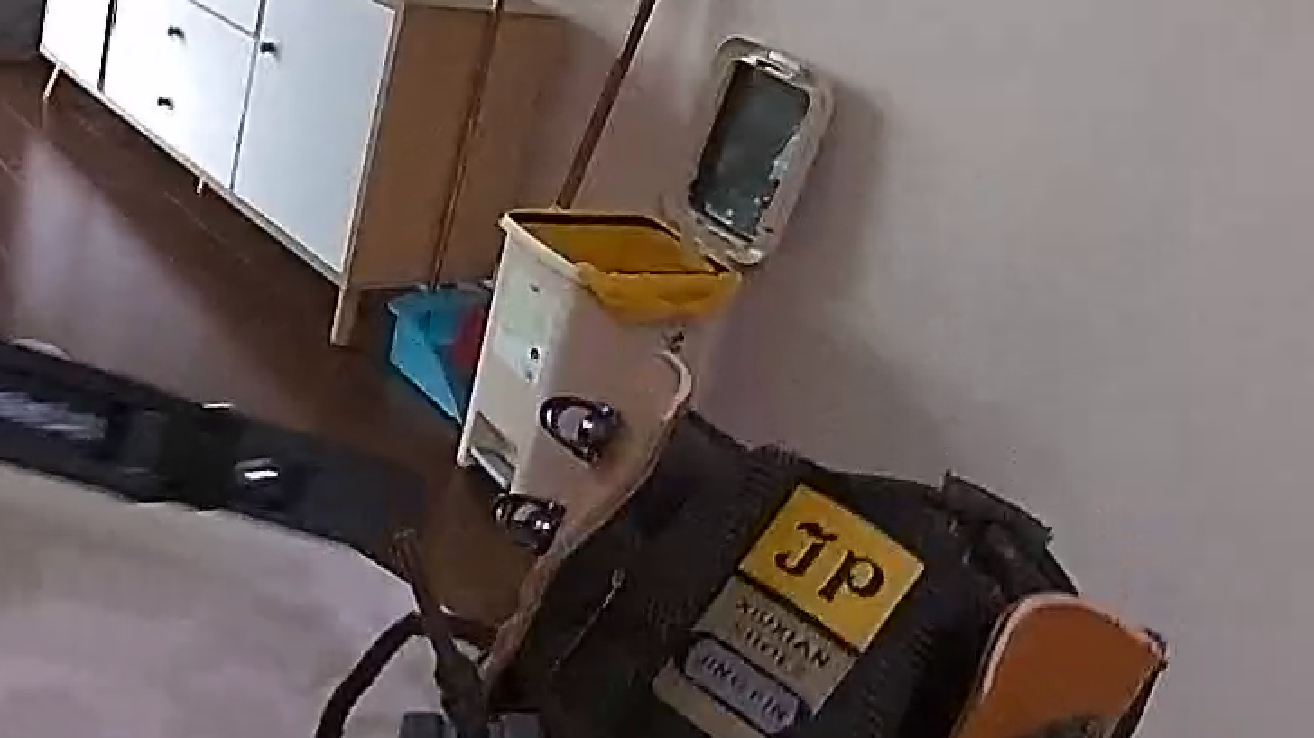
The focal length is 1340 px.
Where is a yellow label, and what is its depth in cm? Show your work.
Pixel: (820, 553)
Endpoints: (769, 523), (894, 608)
Size in pixels = √((894 − 769)² + (608 − 523)²) = 151 px
Actual size ≈ 2.3 cm
Depth = focal length × actual size ÷ size in pixels = 1340 × 2.3 ÷ 151 = 20.4 cm
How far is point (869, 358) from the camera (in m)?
1.689
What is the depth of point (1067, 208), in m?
1.439
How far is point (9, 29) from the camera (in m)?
3.108
